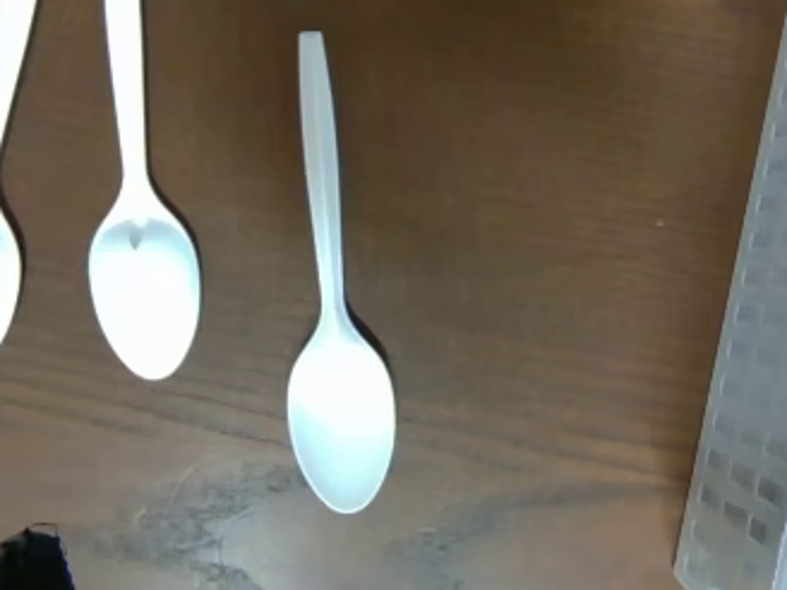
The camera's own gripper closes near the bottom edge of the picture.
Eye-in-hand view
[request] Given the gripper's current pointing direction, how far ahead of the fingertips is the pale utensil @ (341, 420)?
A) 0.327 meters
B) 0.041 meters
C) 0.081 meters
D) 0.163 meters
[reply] D
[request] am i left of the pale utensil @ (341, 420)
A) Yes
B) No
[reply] B
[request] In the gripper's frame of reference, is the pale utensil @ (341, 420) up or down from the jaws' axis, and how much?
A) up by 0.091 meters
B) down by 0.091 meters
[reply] B
